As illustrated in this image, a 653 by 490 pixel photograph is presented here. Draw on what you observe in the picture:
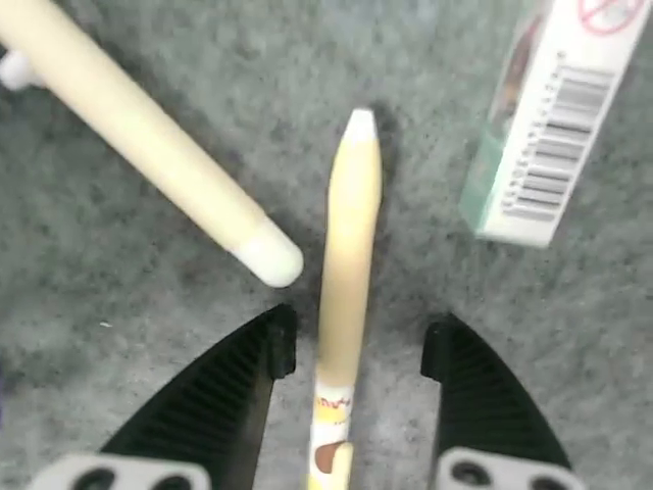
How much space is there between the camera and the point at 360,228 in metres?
0.10

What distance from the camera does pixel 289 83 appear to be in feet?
0.30

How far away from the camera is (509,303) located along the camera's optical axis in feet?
0.37

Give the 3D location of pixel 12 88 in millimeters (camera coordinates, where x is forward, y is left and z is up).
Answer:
(85, 60, 29)

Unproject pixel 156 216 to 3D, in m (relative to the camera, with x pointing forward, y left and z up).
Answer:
(0.105, 0.041, 0.007)

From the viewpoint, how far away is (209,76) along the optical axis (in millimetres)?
91

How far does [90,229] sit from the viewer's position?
10.6cm

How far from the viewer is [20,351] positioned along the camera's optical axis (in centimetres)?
12.2

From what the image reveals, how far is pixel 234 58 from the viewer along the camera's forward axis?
0.09 metres

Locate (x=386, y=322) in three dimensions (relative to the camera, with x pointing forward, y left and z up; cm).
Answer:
(11.7, -1.3, -1.9)

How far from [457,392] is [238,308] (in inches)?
2.20

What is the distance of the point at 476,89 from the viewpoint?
0.09 metres

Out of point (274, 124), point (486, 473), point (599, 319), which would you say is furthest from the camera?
point (599, 319)

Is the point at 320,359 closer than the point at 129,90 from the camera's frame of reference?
No

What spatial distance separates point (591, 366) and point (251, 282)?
3.63 inches

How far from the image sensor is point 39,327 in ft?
0.39

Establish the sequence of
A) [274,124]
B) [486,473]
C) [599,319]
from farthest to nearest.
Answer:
[599,319]
[274,124]
[486,473]

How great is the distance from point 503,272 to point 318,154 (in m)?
0.05

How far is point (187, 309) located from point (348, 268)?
0.04m

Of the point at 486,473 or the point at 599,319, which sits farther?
the point at 599,319

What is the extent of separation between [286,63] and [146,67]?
2.7cm

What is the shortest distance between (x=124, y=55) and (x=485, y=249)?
8.7 cm
